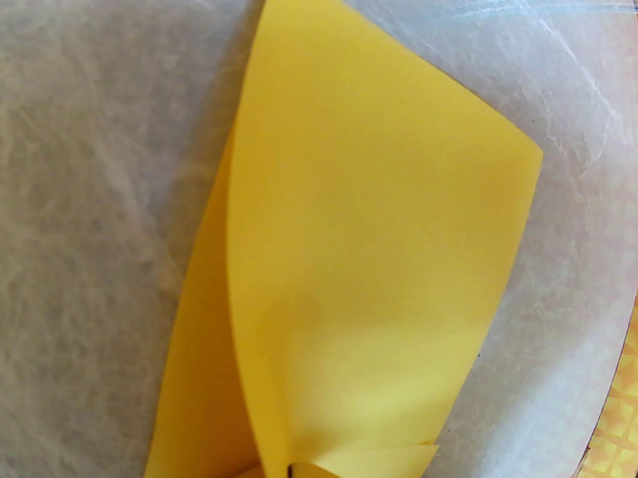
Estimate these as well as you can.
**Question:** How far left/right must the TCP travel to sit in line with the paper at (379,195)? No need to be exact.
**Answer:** Right by 0.03 m.

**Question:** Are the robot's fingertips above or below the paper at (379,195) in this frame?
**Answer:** Below.

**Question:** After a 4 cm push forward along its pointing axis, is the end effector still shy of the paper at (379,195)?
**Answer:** No.

